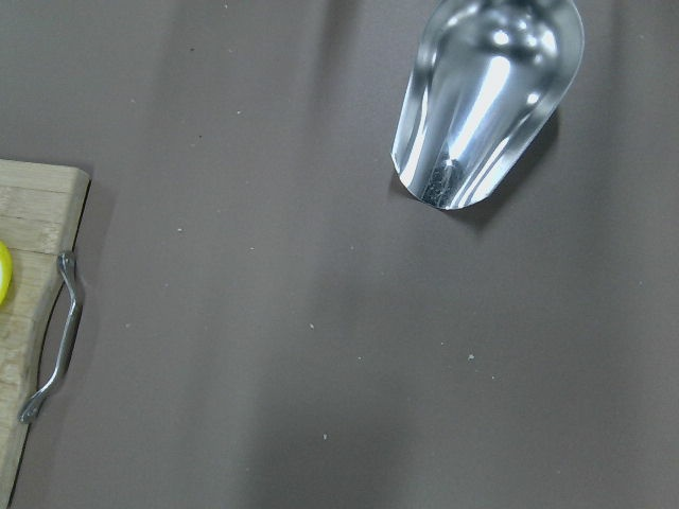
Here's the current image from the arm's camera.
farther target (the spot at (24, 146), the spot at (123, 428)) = the spot at (24, 146)
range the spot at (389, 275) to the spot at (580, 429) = 147 mm
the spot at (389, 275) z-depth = 325 mm
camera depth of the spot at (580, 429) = 292 mm
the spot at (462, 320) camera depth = 313 mm
